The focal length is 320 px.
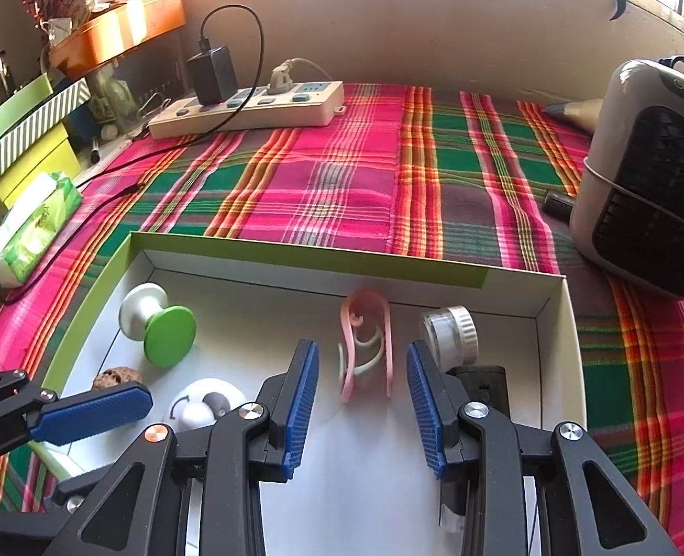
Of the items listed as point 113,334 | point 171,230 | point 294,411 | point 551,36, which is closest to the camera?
point 294,411

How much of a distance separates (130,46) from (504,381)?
572 millimetres

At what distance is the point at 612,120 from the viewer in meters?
0.103

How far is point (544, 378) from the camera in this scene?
12.2 cm

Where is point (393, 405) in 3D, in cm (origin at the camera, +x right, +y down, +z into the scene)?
(2.1, 5.4, 12.9)

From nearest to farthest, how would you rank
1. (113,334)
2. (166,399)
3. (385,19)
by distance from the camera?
1. (166,399)
2. (113,334)
3. (385,19)

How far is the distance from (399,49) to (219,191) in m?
0.322

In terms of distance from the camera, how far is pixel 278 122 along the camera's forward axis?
11.81 inches

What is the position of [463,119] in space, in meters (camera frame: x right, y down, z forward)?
(0.125, -0.166, 0.290)

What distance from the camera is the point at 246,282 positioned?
0.175 m

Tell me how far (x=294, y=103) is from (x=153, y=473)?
12.45 inches

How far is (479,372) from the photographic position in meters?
0.113

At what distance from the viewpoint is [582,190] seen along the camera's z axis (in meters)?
0.143

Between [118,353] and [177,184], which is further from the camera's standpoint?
[177,184]

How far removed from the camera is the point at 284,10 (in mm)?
354

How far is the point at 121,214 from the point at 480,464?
31.8 cm

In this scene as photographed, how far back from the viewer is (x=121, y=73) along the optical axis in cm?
34.1

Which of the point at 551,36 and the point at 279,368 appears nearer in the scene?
the point at 279,368

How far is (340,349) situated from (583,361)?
0.405 ft

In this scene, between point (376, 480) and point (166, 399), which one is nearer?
point (376, 480)

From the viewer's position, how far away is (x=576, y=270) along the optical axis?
159 millimetres

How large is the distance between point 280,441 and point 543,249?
0.181m

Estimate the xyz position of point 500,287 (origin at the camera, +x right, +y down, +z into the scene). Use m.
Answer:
(0.069, 0.004, 0.128)
